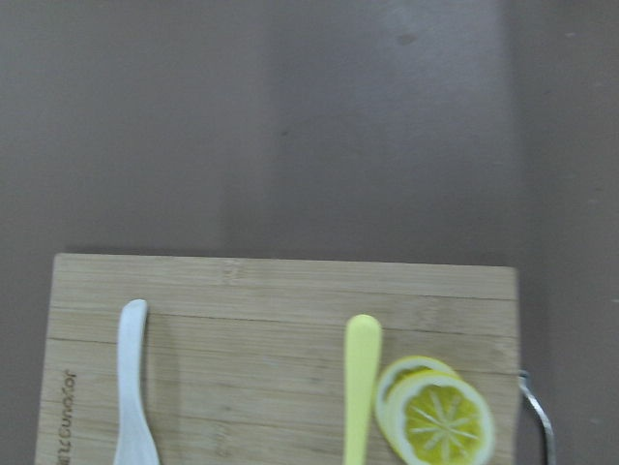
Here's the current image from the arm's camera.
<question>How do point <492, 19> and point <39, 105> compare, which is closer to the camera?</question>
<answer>point <492, 19></answer>
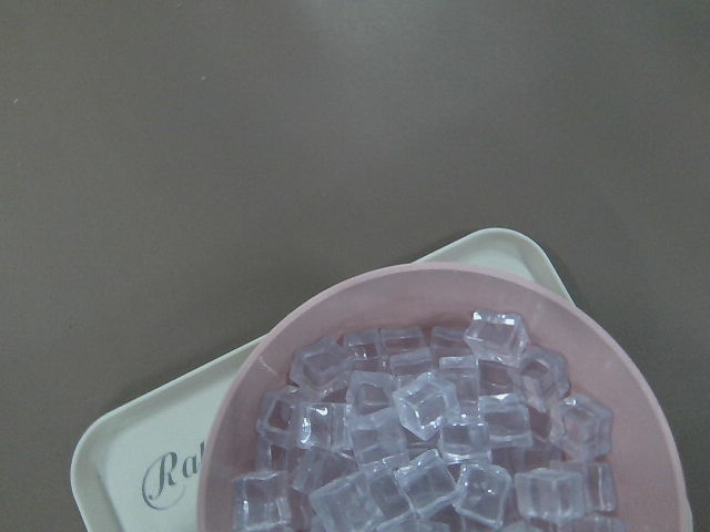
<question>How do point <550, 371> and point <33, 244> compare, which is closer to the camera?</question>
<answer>point <550, 371></answer>
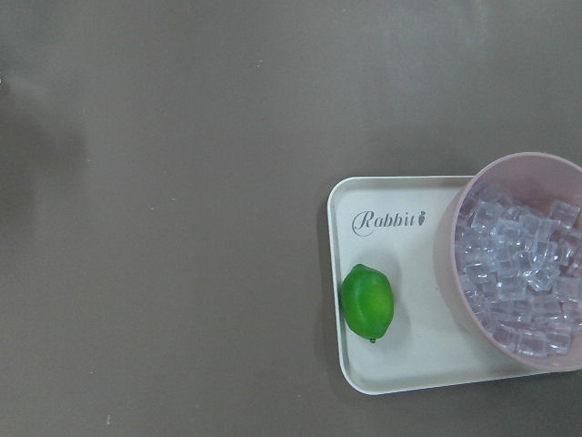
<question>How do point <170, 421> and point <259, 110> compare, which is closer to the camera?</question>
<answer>point <170, 421></answer>
